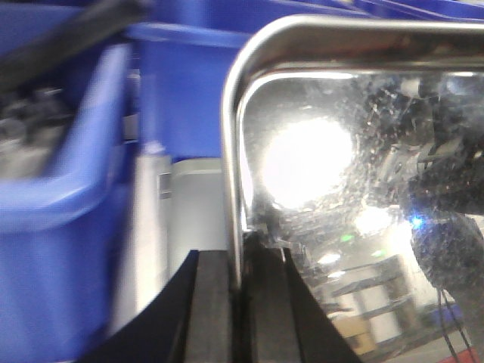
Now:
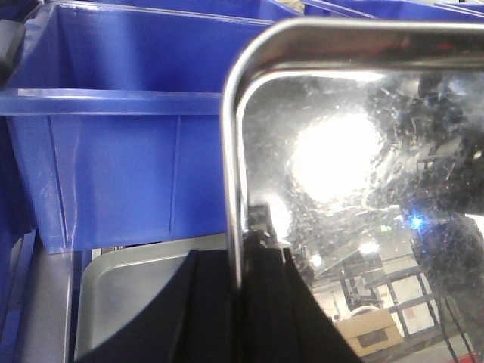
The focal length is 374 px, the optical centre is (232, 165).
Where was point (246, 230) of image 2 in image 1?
[246, 229]
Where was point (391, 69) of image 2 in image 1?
[392, 69]
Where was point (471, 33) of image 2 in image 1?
[472, 33]
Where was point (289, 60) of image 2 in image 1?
[289, 60]
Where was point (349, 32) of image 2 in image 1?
[352, 32]
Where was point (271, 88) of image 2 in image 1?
[271, 88]
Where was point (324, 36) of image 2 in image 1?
[327, 36]
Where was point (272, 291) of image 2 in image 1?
[277, 292]
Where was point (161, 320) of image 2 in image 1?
on the gripper
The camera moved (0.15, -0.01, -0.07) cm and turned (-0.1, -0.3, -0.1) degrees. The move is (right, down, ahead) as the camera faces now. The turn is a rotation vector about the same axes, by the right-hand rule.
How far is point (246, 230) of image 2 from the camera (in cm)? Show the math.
Same point in image 1: (246, 229)
Lens distortion: small
Without the rotation = (246, 229) rotated by (0.1, 0.3, 0.1) degrees = (248, 228)
Disparity in x = 248 - 246 = 2 px, too small to triangulate
Estimated depth ≈ 12.2 cm
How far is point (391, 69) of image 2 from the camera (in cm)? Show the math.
Same point in image 1: (392, 69)
Lens distortion: small
Without the rotation = (392, 69) rotated by (0.1, 0.3, 0.1) degrees = (395, 68)
Disparity in x = 395 - 391 = 4 px, too small to triangulate
Estimated depth ≈ 15.2 cm
